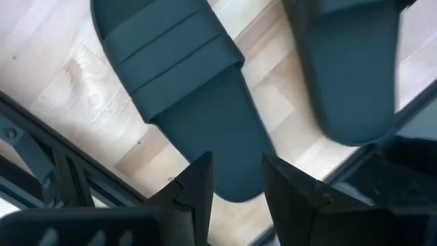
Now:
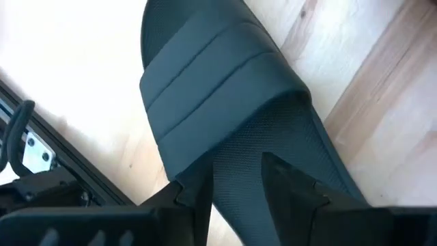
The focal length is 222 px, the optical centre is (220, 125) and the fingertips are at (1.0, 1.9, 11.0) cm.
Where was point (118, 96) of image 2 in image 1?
out of view
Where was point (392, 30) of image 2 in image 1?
[262, 15]
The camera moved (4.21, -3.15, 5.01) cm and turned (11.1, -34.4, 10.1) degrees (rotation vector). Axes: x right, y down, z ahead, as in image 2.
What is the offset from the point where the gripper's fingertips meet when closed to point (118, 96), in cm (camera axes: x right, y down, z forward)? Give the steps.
Same point in image 1: out of view, so can't triangulate
Estimated depth ≈ 22.2 cm
Right of the camera = (x − centre x) × depth ÷ focal length = (118 − 220) × 22.2 ÷ 222 = -10.2 cm
Down from the camera = (y − centre y) × depth ÷ focal length = (96 − 125) × 22.2 ÷ 222 = -2.9 cm
From the fingertips = (right, down, depth) − fingertips = (-10.2, -2.9, 22.2) − (1.0, 1.9, 11.0) = (-11.2, -4.8, 11.2) cm
If I closed now, would that point be between the fingertips? no
